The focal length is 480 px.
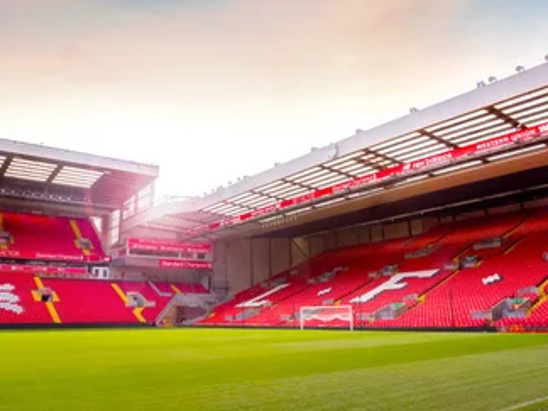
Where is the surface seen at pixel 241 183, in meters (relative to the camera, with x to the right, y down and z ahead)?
(-1.93, -1.31, 28.49)

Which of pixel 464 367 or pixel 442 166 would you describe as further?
pixel 442 166

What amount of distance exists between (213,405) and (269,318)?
26.1m

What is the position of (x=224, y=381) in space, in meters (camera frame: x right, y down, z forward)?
(-0.69, 2.46, 6.82)

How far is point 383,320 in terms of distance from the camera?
2307cm

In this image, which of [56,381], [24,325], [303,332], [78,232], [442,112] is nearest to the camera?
[56,381]

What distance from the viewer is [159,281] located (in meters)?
39.4

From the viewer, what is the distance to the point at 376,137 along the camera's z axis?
2081 cm

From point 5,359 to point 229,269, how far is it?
3003 centimetres

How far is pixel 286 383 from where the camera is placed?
649 cm

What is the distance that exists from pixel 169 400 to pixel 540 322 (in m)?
16.5

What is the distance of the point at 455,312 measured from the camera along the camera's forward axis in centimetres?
2094

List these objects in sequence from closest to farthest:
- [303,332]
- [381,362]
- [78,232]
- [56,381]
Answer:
[56,381] → [381,362] → [303,332] → [78,232]

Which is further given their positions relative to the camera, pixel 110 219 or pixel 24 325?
pixel 110 219

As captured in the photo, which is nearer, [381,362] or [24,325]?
[381,362]

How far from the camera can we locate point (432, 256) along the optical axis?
28.9 m

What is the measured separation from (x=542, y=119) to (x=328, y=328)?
1370 centimetres

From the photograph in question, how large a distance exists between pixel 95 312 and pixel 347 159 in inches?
779

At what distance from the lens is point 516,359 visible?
8347 mm

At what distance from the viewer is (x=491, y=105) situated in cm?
1709

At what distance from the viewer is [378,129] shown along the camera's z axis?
68.1 ft

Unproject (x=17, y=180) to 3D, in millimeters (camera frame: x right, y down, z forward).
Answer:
(-17845, -1785, 33796)

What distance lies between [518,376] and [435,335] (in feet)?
34.4
